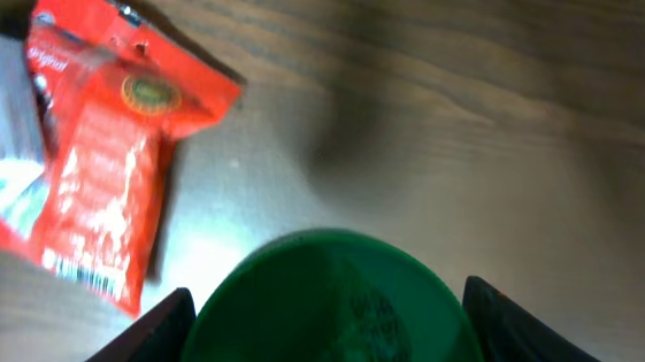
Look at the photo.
closest to cam between the surface at (438, 354) and the surface at (209, 159)?
A. the surface at (209, 159) B. the surface at (438, 354)
B

Distance of the surface at (164, 23) relative to the surface at (508, 210)?
A. 12 centimetres B. 25 centimetres
B

In the actual world, the surface at (415, 240) is how far from the surface at (534, 15)?
A. 9 centimetres B. 16 centimetres C. 4 centimetres D. 2 centimetres
B

Calculate the distance from the surface at (438, 354) to the surface at (578, 197).
A. 23 centimetres B. 33 centimetres
A

Give the depth of the surface at (415, 240) relative to the camera.
A. 12 centimetres B. 54 centimetres C. 25 centimetres D. 5 centimetres
C

Taking 30 centimetres as the threshold, is the surface at (164, 23) beyond it from the camera?
A. Yes B. No
B

How far is the surface at (534, 15) from me, looking through this camera?
A. 23 centimetres B. 33 centimetres
A

What's the distance to the surface at (578, 197) from the camera position?
A. 88 centimetres B. 162 centimetres C. 47 centimetres D. 26 centimetres
D

